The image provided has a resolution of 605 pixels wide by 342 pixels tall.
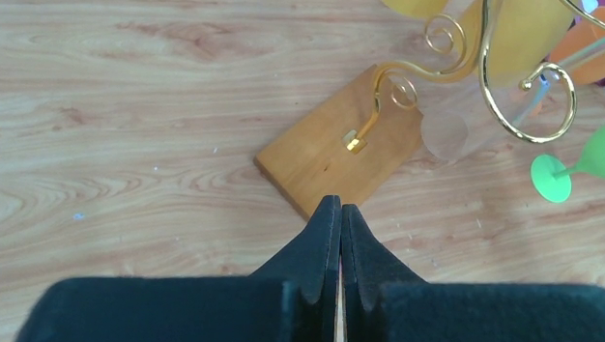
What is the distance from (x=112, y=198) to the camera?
43.0 cm

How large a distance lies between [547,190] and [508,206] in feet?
0.255

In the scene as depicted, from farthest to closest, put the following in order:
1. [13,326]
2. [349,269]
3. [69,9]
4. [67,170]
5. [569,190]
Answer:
1. [569,190]
2. [69,9]
3. [67,170]
4. [13,326]
5. [349,269]

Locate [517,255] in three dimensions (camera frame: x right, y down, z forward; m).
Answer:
(0.284, 0.112, 0.528)

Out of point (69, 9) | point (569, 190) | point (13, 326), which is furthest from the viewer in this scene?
point (569, 190)

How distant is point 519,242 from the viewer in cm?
53.4

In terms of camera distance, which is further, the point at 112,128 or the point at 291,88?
the point at 291,88

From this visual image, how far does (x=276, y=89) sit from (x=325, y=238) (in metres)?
0.427

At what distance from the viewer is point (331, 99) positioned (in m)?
0.508

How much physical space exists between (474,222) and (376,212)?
0.456 feet

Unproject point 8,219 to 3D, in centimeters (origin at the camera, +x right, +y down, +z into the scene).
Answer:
(-26.6, 4.4, 40.3)

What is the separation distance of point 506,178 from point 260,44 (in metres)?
0.382

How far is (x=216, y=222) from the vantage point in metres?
0.448

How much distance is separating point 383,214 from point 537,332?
0.476 meters

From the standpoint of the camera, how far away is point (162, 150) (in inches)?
18.01

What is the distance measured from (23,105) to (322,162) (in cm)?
30.8

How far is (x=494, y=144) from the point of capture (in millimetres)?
577

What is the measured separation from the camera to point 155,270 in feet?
1.376

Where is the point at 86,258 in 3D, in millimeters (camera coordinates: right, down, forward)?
(-200, 81, 409)

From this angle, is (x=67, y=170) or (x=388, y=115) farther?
(x=388, y=115)

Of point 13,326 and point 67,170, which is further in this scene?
point 67,170

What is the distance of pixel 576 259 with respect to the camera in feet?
1.805

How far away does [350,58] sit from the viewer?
0.559 m
